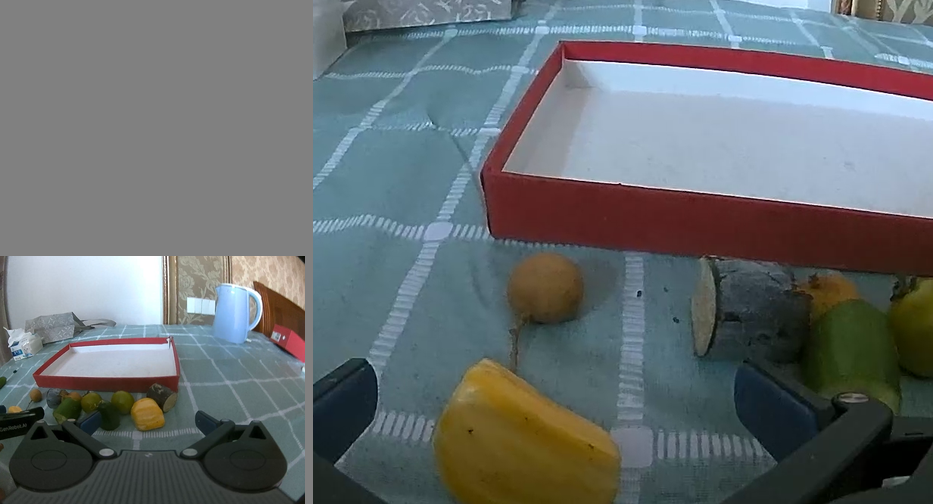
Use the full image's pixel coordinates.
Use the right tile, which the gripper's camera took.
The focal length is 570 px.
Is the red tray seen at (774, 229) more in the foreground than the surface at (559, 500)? No.
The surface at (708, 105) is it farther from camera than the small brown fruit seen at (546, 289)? Yes.
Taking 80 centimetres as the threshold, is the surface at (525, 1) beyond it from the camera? No.
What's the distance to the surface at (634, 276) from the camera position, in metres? 0.235 metres.
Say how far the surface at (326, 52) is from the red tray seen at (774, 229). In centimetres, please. 40.8 centimetres.
